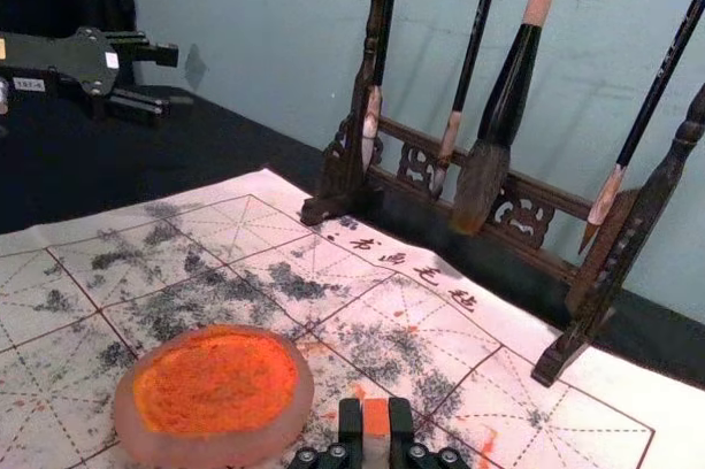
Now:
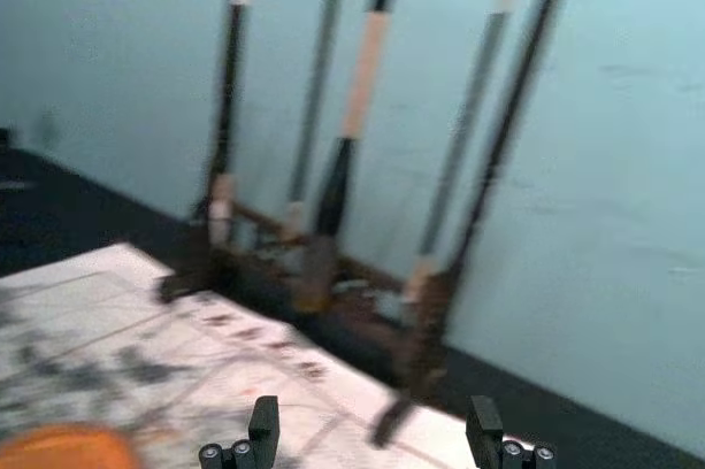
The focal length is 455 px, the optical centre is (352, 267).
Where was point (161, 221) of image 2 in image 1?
[301, 149]
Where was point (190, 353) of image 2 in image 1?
[339, 273]
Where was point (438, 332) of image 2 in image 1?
[627, 260]
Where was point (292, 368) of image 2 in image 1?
[444, 295]
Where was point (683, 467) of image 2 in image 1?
out of view
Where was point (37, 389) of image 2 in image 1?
[206, 294]
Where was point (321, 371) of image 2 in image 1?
[475, 300]
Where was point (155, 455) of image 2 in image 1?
[316, 364]
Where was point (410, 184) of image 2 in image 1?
[585, 95]
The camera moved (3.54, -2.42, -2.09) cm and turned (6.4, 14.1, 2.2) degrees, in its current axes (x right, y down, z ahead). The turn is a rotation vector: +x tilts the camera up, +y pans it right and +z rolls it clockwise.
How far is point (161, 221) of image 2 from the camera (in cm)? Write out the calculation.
In image 1: (301, 149)
Lens distortion: small
Corrected for the turn = (301, 149) rotated by (-6.4, -14.1, -2.2) degrees = (181, 201)
Shift in x = 181 - 161 = 20 px
Pixels from centre = 181 - 352 = -171 px
Depth = (focal length * move right - pixels from centre * move ahead) / shift = (455 * 3.54 - (-171) * (-2.09)) / 20 = (1610.7 - 357.39) / 20 = 1253.31 / 20 = 62.7 cm
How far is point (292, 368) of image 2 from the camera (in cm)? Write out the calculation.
In image 1: (444, 295)
Lens distortion: small
Corrected for the turn = (444, 295) rotated by (-6.4, -14.1, -2.2) degrees = (333, 344)
Shift in x = 333 - 292 = 41 px
Pixels from centre = 333 - 352 = -19 px
Depth = (focal length * move right - pixels from centre * move ahead) / shift = (455 * 3.54 - (-19) * (-2.09)) / 41 = (1610.7 - 39.71) / 41 = 1570.99 / 41 = 38.3 cm
